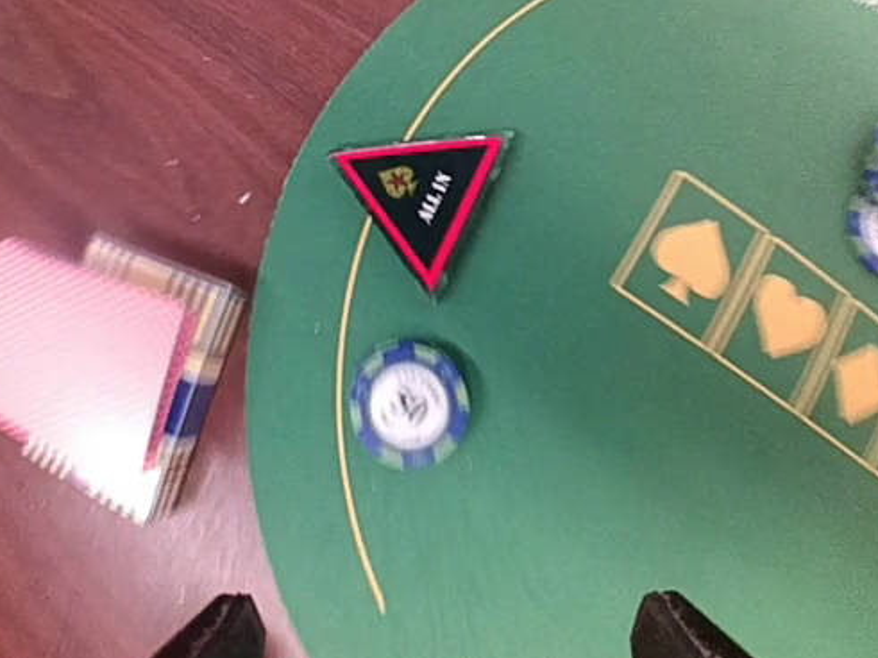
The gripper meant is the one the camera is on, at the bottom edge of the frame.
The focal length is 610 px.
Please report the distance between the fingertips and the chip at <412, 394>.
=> 11.2 centimeters.
